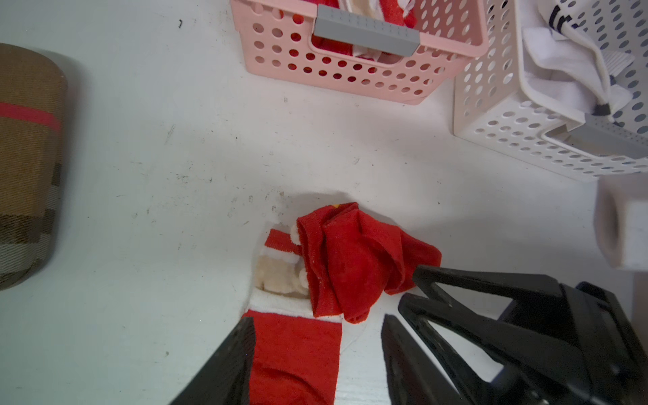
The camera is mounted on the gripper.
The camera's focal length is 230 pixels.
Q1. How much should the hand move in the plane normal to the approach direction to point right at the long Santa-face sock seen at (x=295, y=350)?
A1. 1.9 cm to the left, 8.9 cm down.

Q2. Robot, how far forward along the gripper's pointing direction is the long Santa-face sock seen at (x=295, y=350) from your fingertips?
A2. Around 4.5 cm.

